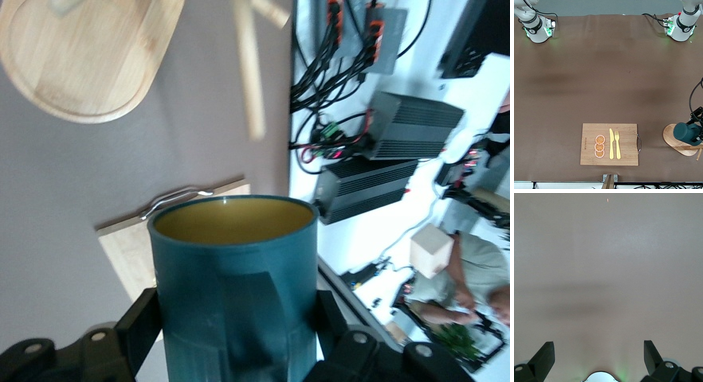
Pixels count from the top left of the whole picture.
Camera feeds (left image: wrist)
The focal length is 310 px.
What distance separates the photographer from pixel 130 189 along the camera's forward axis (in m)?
0.430

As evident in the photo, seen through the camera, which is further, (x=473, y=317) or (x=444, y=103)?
(x=473, y=317)

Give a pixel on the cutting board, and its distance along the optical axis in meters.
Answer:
(129, 254), 0.472 meters

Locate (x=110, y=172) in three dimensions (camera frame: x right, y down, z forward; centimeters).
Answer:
(-19.1, -2.9, 40.1)

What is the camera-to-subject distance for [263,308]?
104 millimetres

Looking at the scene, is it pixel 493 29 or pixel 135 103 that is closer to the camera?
pixel 135 103

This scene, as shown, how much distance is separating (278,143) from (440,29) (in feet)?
1.247

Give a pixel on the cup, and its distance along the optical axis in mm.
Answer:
(235,279), 103 mm

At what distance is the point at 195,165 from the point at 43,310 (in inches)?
12.77

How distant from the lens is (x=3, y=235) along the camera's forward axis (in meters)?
0.377

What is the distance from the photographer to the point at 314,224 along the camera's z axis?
0.123 meters

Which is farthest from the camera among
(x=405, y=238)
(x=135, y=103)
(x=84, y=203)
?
(x=405, y=238)

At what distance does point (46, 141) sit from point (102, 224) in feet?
0.463

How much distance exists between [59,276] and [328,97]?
49.9 cm

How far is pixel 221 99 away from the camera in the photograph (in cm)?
42.1

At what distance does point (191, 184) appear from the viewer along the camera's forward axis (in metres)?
0.476

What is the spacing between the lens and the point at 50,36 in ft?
0.944

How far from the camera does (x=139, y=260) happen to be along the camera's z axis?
48.7cm

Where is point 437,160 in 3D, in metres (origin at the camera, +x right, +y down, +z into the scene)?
(0.508, -0.096, 0.865)
